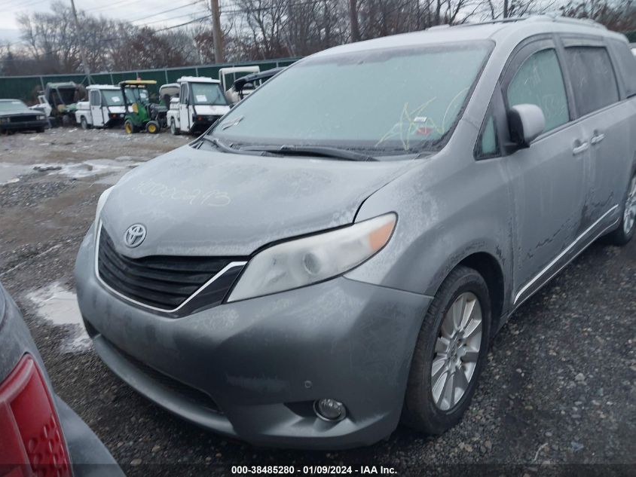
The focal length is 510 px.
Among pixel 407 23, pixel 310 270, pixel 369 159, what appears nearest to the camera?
pixel 310 270

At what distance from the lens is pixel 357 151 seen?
242 centimetres

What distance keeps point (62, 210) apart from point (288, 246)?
5847 millimetres

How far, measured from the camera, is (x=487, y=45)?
8.67 ft

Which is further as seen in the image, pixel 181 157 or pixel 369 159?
pixel 181 157

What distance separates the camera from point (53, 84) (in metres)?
27.8

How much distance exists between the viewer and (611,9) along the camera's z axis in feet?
72.2

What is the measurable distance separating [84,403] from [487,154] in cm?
234

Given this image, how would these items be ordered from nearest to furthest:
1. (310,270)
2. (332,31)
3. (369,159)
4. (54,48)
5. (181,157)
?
(310,270) < (369,159) < (181,157) < (332,31) < (54,48)

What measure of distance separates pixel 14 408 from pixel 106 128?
22.9 meters

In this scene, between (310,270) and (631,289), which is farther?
(631,289)

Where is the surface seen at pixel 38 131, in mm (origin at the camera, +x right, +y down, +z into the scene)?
(-11749, -4503, 21539)

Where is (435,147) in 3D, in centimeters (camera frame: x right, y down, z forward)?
(52, -40, 226)

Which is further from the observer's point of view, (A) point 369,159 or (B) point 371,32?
(B) point 371,32

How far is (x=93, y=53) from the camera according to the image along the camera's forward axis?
50.7 m

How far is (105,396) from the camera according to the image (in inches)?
105

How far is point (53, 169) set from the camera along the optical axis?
10.4 metres

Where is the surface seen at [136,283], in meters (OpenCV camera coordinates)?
(-0.73, 0.18, 2.04)

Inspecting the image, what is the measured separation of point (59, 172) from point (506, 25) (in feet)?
30.3

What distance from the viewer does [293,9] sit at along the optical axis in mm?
36436

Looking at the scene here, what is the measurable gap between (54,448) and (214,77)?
2922 cm

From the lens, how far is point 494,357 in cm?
289

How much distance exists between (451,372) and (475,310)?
31 centimetres
